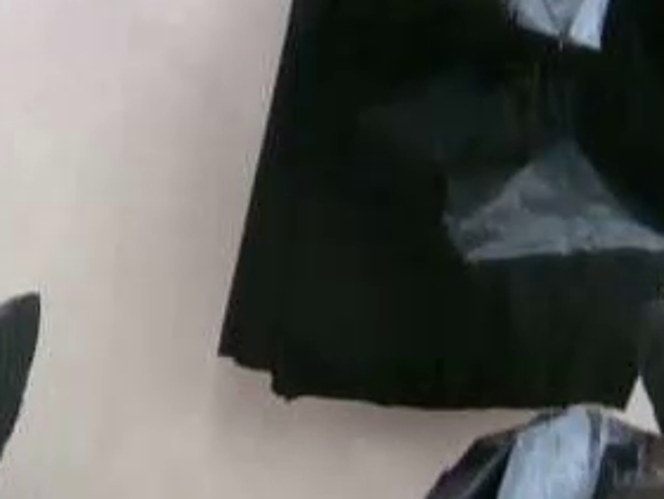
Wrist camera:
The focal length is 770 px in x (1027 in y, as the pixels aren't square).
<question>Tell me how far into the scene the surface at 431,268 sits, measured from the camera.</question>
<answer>roughly 53.2 centimetres</answer>
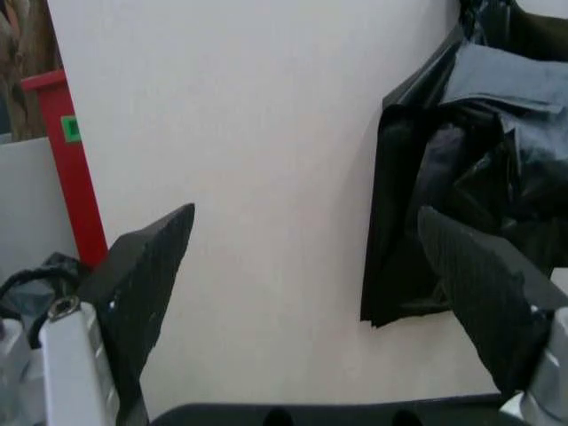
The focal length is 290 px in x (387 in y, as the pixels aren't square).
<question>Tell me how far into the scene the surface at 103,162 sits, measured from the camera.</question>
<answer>roughly 45.6 centimetres</answer>
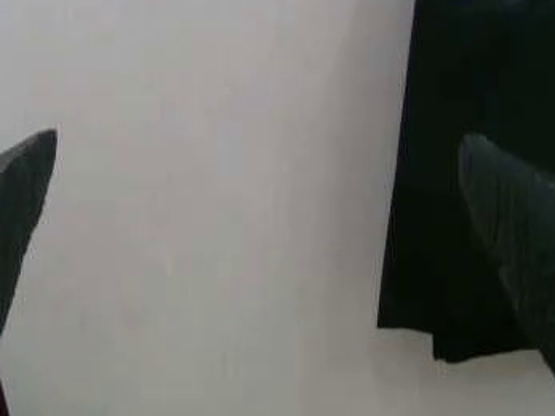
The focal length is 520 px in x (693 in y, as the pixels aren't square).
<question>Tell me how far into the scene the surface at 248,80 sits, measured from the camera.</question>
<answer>roughly 47.4 centimetres</answer>
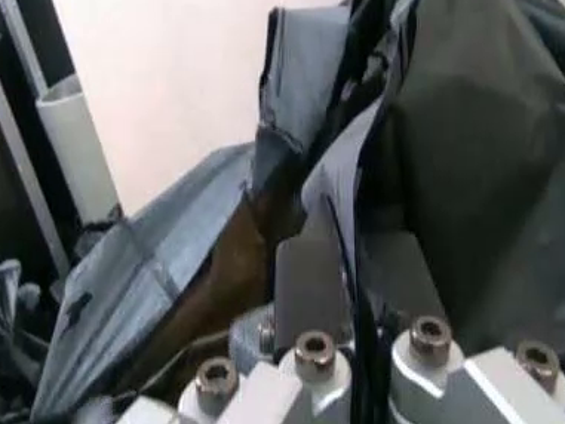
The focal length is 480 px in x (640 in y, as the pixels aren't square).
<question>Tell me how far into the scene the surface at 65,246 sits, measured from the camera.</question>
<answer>roughly 122.5 centimetres</answer>
